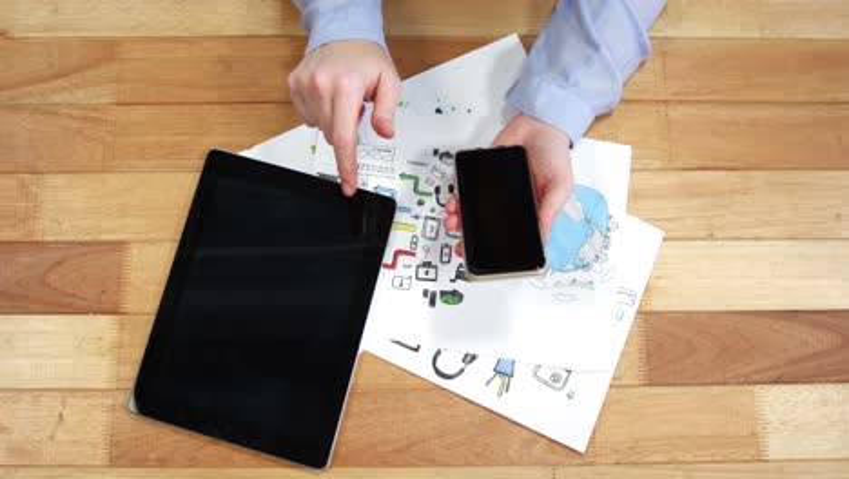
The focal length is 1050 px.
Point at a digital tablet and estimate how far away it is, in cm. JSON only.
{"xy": [265, 311], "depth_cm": 96.3}
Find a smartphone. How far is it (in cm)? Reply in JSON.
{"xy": [499, 213], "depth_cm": 88.8}
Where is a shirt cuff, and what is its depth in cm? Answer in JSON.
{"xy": [552, 104], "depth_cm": 98.1}
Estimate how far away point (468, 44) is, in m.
1.055
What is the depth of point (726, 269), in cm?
101.1
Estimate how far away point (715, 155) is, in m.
1.036
